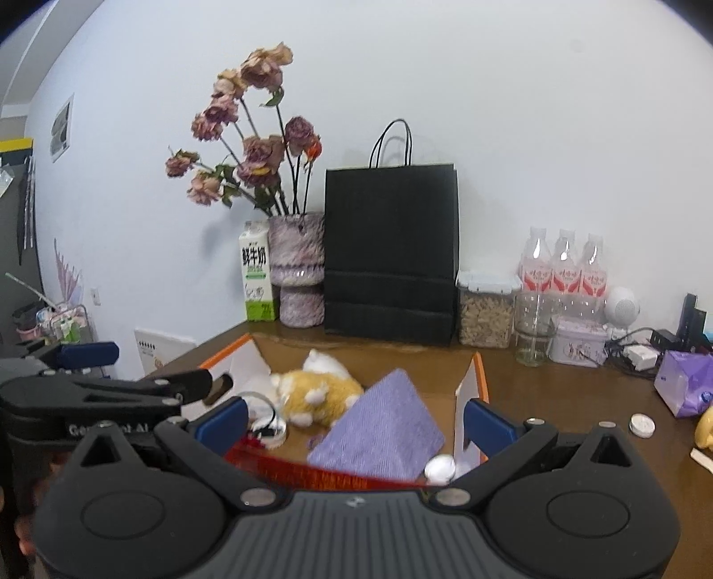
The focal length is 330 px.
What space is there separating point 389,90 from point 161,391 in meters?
0.710

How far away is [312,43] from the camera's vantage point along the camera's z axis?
1.943 ft

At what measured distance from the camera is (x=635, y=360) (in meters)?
0.450

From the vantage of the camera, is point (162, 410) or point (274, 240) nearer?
point (162, 410)

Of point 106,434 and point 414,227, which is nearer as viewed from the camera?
point 106,434

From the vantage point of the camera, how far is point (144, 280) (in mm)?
1073

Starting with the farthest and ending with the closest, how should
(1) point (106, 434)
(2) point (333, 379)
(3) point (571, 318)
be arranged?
(3) point (571, 318)
(2) point (333, 379)
(1) point (106, 434)

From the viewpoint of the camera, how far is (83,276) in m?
1.299

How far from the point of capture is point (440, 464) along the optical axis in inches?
10.53

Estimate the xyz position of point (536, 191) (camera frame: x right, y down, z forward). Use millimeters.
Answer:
(354, -257, 553)

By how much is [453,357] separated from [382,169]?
364 millimetres

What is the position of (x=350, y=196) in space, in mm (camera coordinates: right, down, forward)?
(-15, -236, 595)

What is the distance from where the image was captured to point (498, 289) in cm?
53.8

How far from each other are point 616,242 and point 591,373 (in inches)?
11.32

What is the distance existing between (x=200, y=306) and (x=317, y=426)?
783 mm

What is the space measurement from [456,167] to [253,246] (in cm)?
47.4

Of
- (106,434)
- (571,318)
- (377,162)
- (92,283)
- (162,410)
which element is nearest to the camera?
(106,434)

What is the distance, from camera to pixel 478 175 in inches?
23.12

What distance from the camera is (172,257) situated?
3.195 feet

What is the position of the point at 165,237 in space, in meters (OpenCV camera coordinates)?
(-0.647, -0.282, 0.958)

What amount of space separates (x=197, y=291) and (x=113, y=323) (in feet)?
2.385

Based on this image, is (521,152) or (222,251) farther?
(222,251)

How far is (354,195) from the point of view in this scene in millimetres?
592
